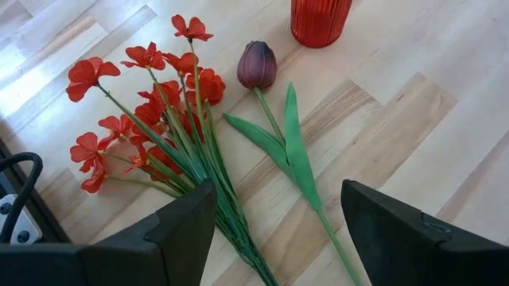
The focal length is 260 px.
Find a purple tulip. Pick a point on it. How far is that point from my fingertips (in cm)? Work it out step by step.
Where the fingertips would meet: pixel (280, 190), depth: about 11.0 cm
Purple tulip: pixel (258, 65), depth: about 22.1 cm
Ahead = object depth - fingertip depth = 22.1 - 11.0 = 11.1 cm
Right of the fingertips: about -0.9 cm
Down from the fingertips: about -8.8 cm
Distance = sqrt(ahead^2 + right^2 + down^2) = sqrt(11.1^2 + (-0.9)^2 + (-8.8)^2) = 14.2 cm
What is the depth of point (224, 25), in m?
0.268
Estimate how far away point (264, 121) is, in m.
0.237
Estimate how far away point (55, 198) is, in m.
0.234
